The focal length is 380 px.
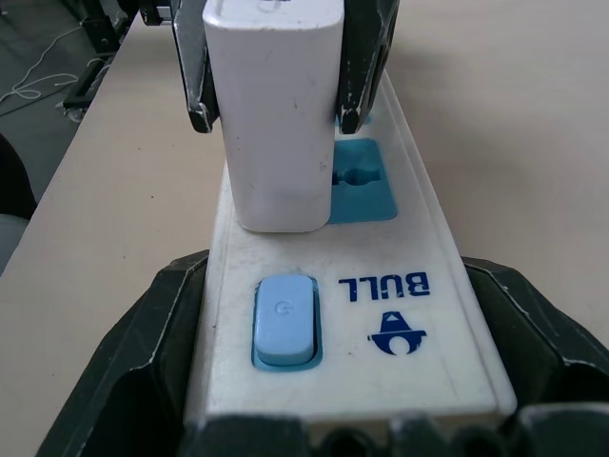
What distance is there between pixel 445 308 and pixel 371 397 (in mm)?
21

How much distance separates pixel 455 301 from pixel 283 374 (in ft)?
0.114

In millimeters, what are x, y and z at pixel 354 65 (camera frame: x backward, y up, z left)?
(-67, 29, -10)

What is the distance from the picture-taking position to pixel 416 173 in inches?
3.87

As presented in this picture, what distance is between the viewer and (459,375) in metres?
0.062

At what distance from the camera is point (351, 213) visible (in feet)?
0.288

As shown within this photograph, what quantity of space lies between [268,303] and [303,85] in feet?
0.131

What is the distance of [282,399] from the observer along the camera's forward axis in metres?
0.062

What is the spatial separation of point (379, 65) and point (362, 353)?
0.054m

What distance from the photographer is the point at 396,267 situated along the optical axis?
0.077 meters

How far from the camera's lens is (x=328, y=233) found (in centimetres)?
8.4

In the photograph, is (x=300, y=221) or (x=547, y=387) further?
(x=300, y=221)

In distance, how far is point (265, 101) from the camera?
6.6cm

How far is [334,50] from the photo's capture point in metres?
0.063

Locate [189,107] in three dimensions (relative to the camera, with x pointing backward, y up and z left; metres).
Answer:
(-0.068, 0.022, 0.020)

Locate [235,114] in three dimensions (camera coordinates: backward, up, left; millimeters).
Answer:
(-68, 21, 12)

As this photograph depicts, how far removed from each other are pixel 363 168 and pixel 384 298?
0.039 m

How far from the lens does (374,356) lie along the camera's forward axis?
66mm

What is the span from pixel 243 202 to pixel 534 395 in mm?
65
